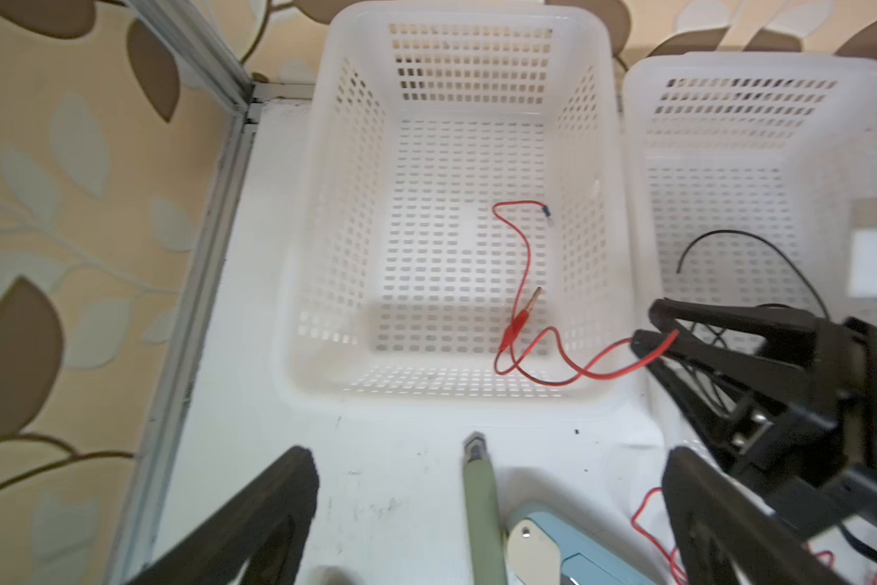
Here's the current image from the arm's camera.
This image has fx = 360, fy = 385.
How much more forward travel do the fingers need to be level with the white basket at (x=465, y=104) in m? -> 0.392
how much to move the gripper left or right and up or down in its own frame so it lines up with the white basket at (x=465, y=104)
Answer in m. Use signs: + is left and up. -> (0.025, 0.058)
